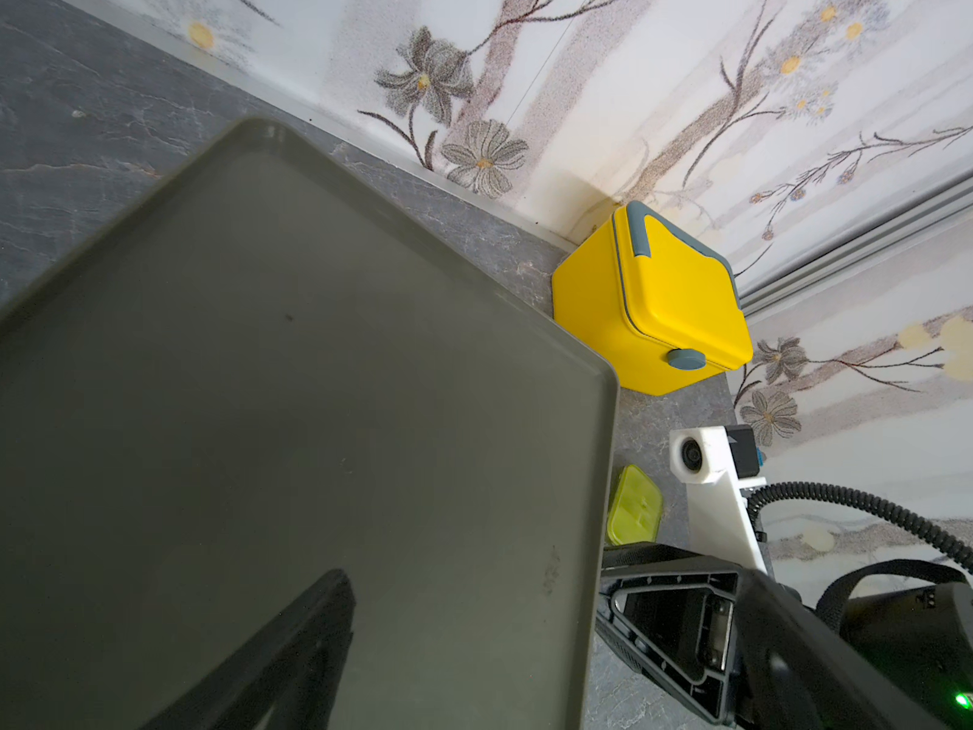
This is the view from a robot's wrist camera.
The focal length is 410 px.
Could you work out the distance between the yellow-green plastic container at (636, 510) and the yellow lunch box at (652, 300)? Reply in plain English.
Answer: A string stretched from the yellow-green plastic container at (636, 510) to the yellow lunch box at (652, 300) would measure 23.4 centimeters.
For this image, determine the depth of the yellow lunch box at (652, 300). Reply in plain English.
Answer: Along the camera's viewing axis, the yellow lunch box at (652, 300) is 41.5 centimeters out.
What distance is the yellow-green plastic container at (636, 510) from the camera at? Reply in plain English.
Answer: The z-distance from the camera to the yellow-green plastic container at (636, 510) is 48.5 centimeters.
